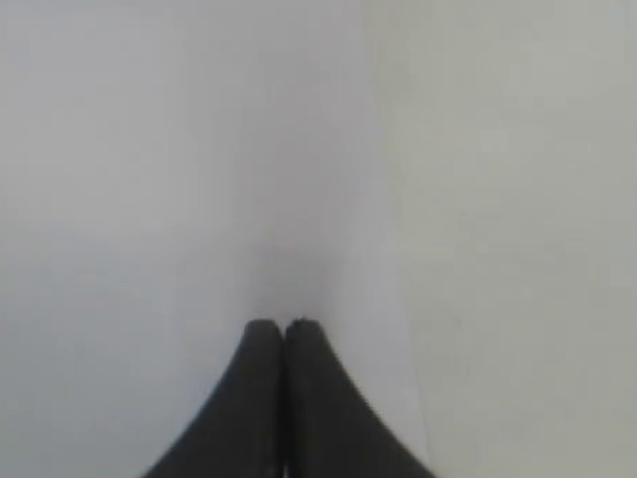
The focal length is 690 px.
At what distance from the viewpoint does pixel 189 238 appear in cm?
13.1

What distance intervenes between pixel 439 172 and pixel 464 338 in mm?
33

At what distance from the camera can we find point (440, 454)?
0.136 meters

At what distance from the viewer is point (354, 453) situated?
7.9cm

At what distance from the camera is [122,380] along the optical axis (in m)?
0.127

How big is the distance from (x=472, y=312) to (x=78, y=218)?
7.9 cm

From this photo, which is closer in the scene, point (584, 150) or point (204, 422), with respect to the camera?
point (204, 422)

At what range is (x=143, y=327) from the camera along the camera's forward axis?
0.129 meters

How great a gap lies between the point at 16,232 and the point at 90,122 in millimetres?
25

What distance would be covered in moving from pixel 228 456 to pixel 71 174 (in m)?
0.072

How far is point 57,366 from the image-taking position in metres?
0.126

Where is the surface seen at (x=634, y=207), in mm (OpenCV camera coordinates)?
(65, -7, 148)

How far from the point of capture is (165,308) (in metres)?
0.130

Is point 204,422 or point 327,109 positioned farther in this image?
point 327,109

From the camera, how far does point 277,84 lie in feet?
0.446

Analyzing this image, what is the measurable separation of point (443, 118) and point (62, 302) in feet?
0.274

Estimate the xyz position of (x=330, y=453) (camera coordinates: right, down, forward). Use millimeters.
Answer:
(1, 24, 79)

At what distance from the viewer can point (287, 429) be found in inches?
3.70

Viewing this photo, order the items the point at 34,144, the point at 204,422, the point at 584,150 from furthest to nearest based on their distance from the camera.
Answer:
the point at 584,150, the point at 34,144, the point at 204,422

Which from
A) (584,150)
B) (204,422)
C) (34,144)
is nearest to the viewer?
(204,422)

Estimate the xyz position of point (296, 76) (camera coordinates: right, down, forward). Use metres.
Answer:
(-0.004, -0.033, 0.137)

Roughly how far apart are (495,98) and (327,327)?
0.194 ft
